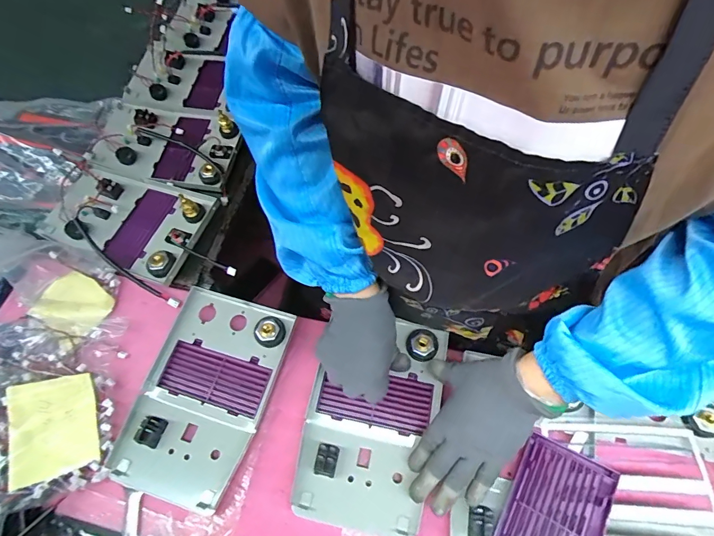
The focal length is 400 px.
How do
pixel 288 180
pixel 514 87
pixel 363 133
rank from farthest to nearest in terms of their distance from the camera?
1. pixel 288 180
2. pixel 363 133
3. pixel 514 87

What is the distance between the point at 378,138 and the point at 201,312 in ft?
1.277

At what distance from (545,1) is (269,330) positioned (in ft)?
1.445

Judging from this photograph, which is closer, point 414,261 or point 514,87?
point 514,87

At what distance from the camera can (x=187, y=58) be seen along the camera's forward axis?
0.770 meters

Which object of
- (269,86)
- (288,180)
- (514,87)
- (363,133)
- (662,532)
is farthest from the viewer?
(662,532)

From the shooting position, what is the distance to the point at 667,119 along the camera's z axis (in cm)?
18.2

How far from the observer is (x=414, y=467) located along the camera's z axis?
1.421ft

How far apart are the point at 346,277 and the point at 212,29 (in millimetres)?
723

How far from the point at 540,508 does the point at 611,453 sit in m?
0.109

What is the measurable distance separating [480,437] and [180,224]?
0.524 m

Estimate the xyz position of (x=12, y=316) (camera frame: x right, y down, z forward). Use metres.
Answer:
(-0.505, 0.071, 0.590)

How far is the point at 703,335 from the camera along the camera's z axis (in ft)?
0.887

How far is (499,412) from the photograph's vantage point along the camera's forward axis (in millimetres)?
392

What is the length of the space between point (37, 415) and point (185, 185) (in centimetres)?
35.8

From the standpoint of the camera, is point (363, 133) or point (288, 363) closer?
point (363, 133)

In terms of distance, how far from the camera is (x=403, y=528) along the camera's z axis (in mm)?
418

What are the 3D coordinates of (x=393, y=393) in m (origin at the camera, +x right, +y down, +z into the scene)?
(0.045, 0.153, 0.488)

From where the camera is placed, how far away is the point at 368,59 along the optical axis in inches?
8.67

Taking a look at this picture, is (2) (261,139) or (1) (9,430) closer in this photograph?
(2) (261,139)

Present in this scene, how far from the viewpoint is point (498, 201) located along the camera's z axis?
23.6 cm

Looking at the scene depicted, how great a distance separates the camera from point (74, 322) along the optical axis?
0.537 m

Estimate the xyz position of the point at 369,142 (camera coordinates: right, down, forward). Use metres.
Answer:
(0.008, -0.080, 0.256)
